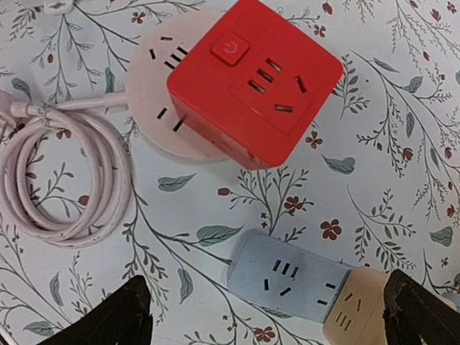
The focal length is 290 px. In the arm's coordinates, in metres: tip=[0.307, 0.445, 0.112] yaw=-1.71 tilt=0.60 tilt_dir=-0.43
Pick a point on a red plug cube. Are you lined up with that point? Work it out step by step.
Red plug cube: at (254, 84)
Going straight down, the gripper lands at: (242, 249)
Gap right in the picture ≈ -0.001 m
Gap up in the picture ≈ 0.081 m
Picture right, in the arm's axes = (cos(yaw), sin(yaw)) = (cos(-1.71), sin(-1.71)) = (-0.139, -0.990)
Picture up, in the arm's axes = (-sin(yaw), cos(yaw)) = (0.990, -0.139)
Move = gap right × picture right + gap up × picture up = -0.001 × (-0.139, -0.990) + 0.081 × (0.990, -0.139) = (0.080, -0.010) m
Target = tip + move = (0.307, 0.445) + (0.080, -0.010) = (0.387, 0.435) m
Length of the move = √(0.080² + (-0.010)²) = 0.081 m
Lined up (within 0.02 m)? 0.081 ≥ 0.02, so no
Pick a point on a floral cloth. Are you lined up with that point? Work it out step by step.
Floral cloth: at (428, 105)
Going straight down, the gripper lands at: (242, 249)
Gap right in the picture ≈ 0.176 m
Gap up in the picture ≈ 0.106 m
Picture right, in the arm's axes = (cos(yaw), sin(yaw)) = (cos(-1.71), sin(-1.71)) = (-0.139, -0.990)
Picture up, in the arm's axes = (-sin(yaw), cos(yaw)) = (0.990, -0.139)
Move = gap right × picture right + gap up × picture up = 0.176 × (-0.139, -0.990) + 0.106 × (0.990, -0.139) = (0.080, -0.189) m
Target = tip + move = (0.307, 0.445) + (0.080, -0.189) = (0.387, 0.256) m
Length of the move = √(0.080² + (-0.189)²) = 0.205 m
Lined up (within 0.02 m)? 0.205 ≥ 0.02, so no
